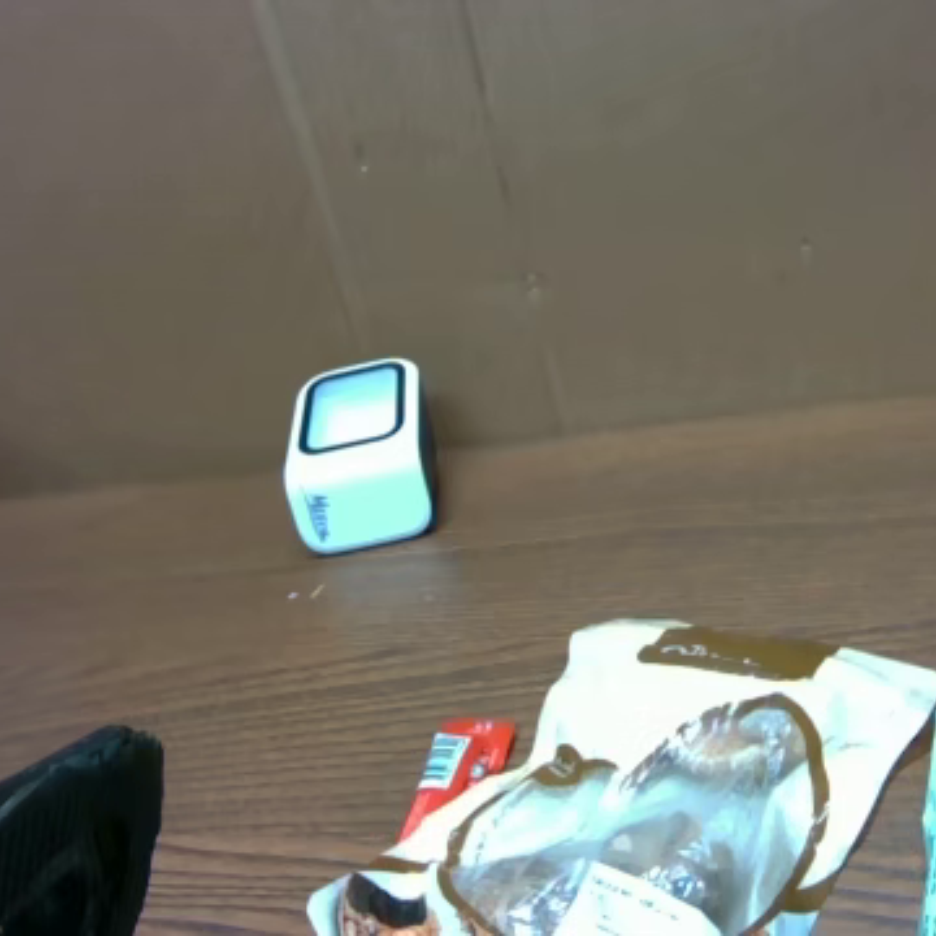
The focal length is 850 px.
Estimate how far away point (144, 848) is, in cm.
9.2
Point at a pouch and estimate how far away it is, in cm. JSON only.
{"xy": [695, 778], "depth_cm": 29.4}
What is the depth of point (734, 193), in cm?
55.1
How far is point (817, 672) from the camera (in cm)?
33.0
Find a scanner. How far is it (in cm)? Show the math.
Pixel: (362, 456)
Endpoints: (284, 471), (429, 442)
Apparent size = sqrt((429 - 284)**2 + (471 - 442)**2) = 148 px
True size ~ 9.4 cm
Depth = focal length * true size / apparent size = 850 * 9.4 / 148 = 54.0 cm
